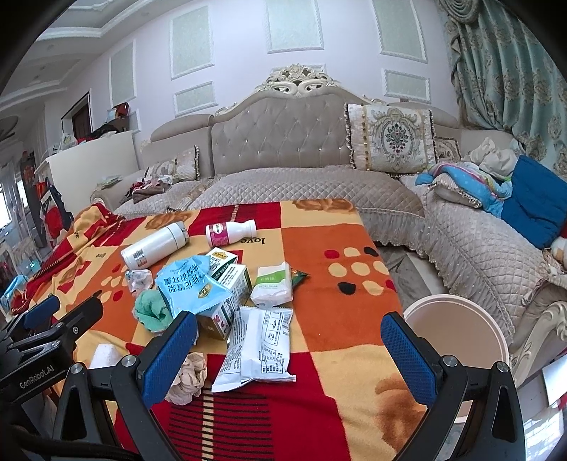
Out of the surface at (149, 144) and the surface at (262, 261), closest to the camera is the surface at (262, 261).
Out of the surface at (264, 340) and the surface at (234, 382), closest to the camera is the surface at (234, 382).
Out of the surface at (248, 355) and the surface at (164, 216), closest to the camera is the surface at (248, 355).
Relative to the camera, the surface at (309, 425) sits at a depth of 6.5 inches.
